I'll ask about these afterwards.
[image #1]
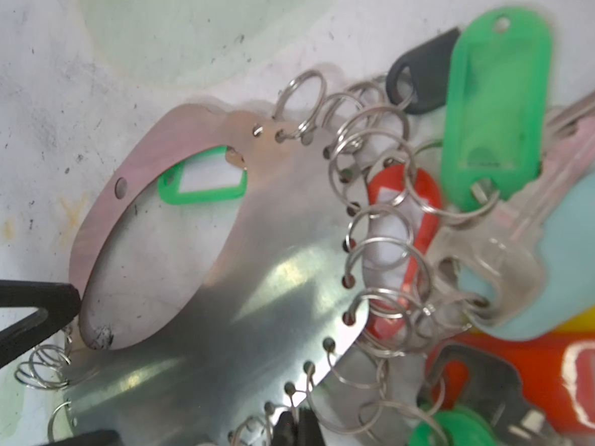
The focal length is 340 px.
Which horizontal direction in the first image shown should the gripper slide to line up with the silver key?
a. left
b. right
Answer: b
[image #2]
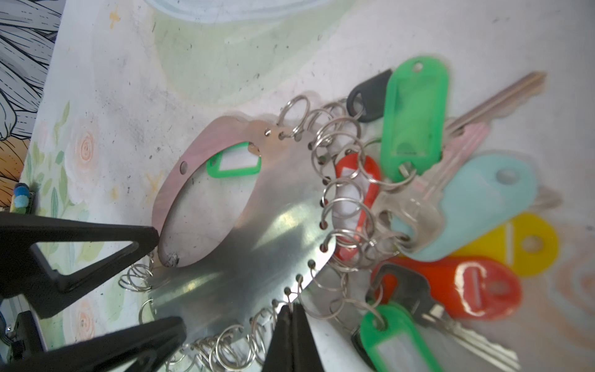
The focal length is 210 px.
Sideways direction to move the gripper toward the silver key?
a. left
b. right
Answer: b
